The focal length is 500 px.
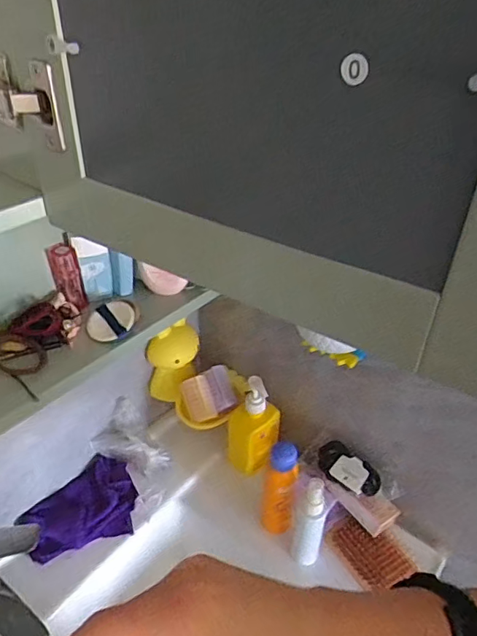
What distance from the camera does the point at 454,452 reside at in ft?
2.120

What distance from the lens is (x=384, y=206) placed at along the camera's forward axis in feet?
0.983

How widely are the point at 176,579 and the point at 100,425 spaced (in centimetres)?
57.5

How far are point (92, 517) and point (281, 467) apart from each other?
0.941 ft

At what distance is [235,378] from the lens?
2.735 ft

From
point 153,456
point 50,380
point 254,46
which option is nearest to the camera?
point 254,46

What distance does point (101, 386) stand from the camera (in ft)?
2.407

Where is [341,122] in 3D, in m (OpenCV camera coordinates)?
(0.065, -0.123, 0.316)

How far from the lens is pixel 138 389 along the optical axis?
2.623ft

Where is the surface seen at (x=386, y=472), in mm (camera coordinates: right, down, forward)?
(214, 223, 724)

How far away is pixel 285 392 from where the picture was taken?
804 millimetres

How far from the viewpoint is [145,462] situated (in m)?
0.758

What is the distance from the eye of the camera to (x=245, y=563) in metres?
0.711

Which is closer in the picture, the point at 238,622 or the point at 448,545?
the point at 238,622

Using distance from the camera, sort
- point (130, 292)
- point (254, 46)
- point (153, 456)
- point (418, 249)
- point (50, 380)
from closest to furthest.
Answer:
point (418, 249) → point (254, 46) → point (50, 380) → point (130, 292) → point (153, 456)

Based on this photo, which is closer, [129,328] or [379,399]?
[129,328]

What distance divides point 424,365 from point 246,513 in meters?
0.546

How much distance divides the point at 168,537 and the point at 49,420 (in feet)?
0.801

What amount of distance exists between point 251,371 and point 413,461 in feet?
0.941

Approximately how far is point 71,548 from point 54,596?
0.207 ft

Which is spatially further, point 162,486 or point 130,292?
point 162,486

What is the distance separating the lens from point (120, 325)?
544 millimetres

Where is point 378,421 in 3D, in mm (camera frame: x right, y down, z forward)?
(194, 143, 697)
